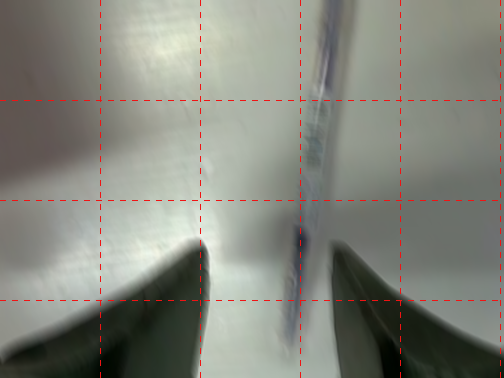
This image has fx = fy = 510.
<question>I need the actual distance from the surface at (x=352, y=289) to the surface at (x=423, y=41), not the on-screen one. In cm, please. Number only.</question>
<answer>9.8</answer>
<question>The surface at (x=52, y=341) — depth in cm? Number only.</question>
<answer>8.3</answer>
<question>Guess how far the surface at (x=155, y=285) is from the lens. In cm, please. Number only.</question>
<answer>11.2</answer>
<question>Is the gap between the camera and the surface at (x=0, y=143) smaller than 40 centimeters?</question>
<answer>Yep.</answer>
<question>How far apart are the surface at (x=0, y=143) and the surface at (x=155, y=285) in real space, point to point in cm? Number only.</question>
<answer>11.2</answer>
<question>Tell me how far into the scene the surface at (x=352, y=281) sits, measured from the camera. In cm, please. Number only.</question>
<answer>11.0</answer>
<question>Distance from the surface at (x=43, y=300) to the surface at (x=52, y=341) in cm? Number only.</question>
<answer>13.0</answer>
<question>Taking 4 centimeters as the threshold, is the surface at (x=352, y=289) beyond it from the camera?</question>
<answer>Yep.</answer>
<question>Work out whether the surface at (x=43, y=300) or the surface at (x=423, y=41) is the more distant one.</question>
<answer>surface at (x=43, y=300)</answer>
